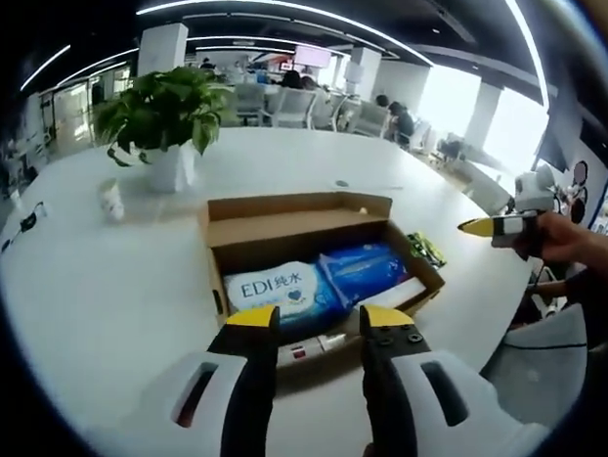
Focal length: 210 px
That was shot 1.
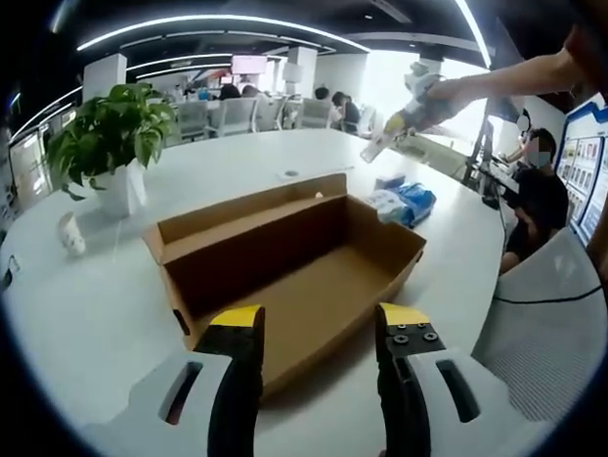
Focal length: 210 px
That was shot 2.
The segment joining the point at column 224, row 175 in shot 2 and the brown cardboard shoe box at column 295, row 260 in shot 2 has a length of 0.379 metres.
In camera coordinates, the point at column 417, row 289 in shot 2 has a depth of 0.290 metres.
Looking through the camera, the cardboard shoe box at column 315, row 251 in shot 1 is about 0.309 metres away.
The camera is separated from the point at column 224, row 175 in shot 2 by 0.557 metres.
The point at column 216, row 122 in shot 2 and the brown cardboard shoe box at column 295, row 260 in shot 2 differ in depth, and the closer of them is the brown cardboard shoe box at column 295, row 260 in shot 2.
